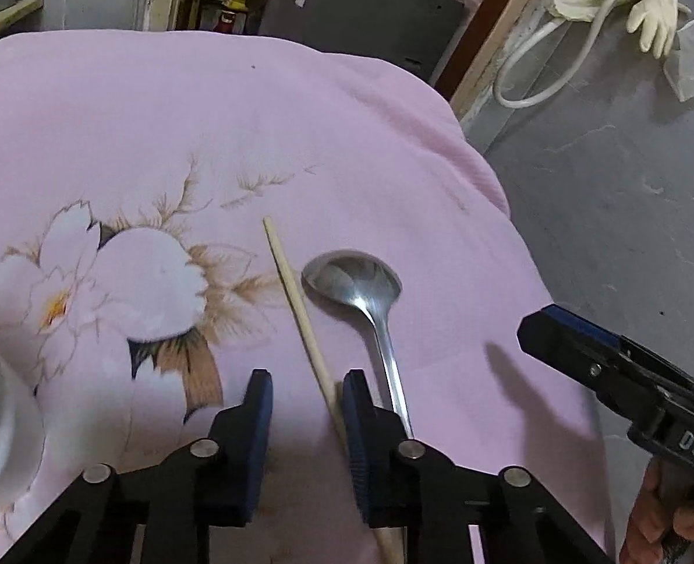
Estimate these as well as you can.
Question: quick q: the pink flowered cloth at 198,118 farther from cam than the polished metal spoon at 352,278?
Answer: Yes

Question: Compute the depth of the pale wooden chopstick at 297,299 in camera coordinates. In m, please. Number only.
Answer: 0.143

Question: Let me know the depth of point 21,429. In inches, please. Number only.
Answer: 2.4

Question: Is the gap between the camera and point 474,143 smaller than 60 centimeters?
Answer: No

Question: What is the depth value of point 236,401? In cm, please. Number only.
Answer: 11.3

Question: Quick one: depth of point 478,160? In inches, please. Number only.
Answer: 10.5

